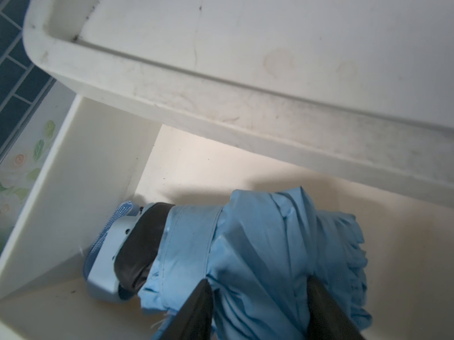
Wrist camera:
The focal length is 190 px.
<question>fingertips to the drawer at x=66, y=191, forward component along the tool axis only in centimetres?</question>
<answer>3.9 centimeters from the fingertips.</answer>
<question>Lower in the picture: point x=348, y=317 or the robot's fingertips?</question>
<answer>In the picture, point x=348, y=317 appears lower than the robot's fingertips.</answer>
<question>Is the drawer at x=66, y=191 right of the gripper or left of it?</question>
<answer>Confirmed: left.</answer>
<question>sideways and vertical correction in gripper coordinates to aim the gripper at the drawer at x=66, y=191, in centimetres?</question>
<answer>It's 11.6 centimeters to the left and 2.7 centimeters up.</answer>
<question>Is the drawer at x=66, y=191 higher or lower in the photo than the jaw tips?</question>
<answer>The drawer at x=66, y=191 is higher in the photo.</answer>
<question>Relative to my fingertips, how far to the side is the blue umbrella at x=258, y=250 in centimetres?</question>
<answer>Probably 0.2 centimeters to the right.</answer>
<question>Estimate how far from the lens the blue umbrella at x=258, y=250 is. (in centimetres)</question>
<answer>I'd estimate 8.8 centimeters.</answer>
